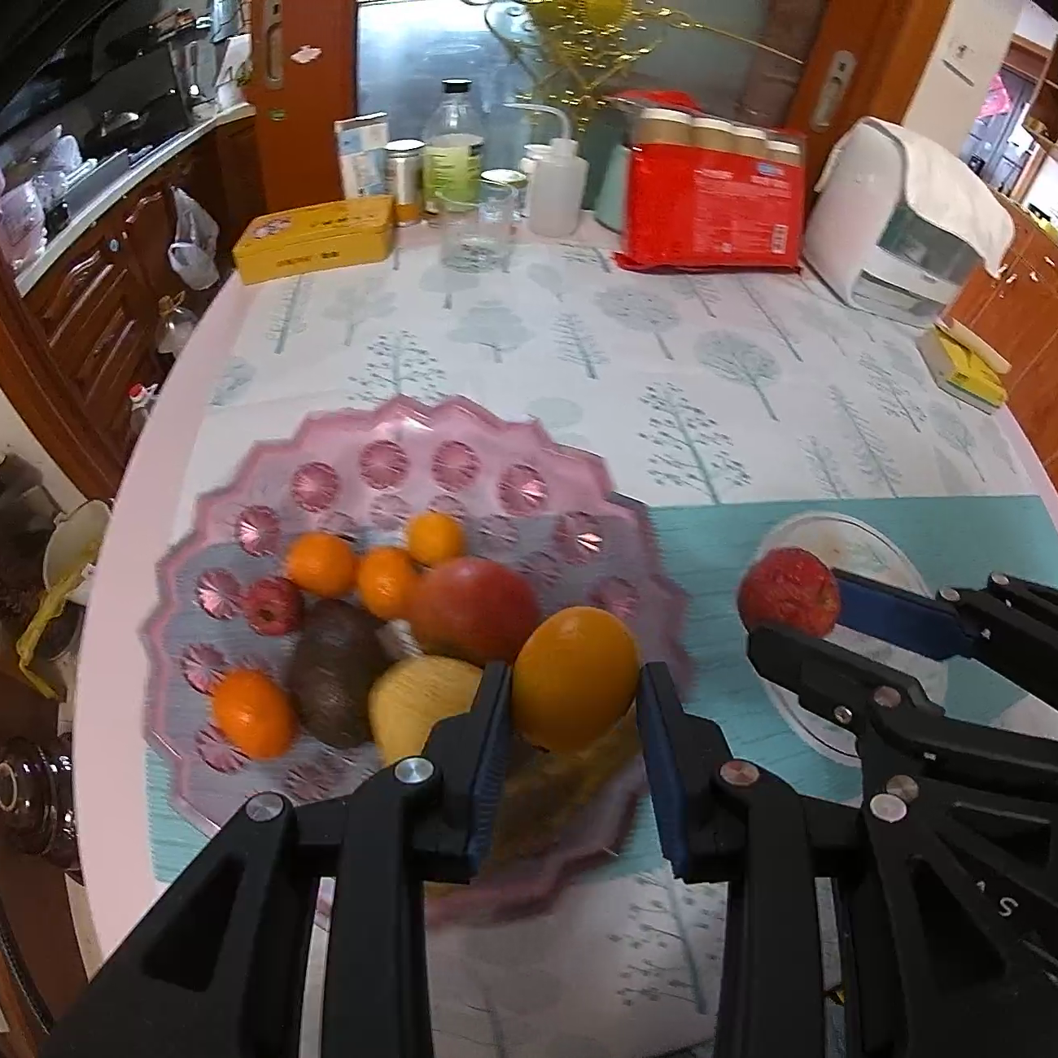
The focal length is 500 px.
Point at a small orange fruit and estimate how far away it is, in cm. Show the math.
Pixel: (387, 574)
Endpoints: (375, 616), (397, 548)
Size in pixels = √((397 - 375)² + (616 - 548)²) = 71 px
Physical size ≈ 3.9 cm
Distance from the camera = focal length · physical size / size in pixels = 500 · 3.9 / 71 = 27.5 cm
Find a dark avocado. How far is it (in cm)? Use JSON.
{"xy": [337, 659], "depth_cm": 21.5}
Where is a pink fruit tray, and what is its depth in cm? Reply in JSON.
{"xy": [536, 504], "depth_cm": 28.2}
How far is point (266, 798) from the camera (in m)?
0.067
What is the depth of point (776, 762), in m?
0.271
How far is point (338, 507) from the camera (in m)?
0.275
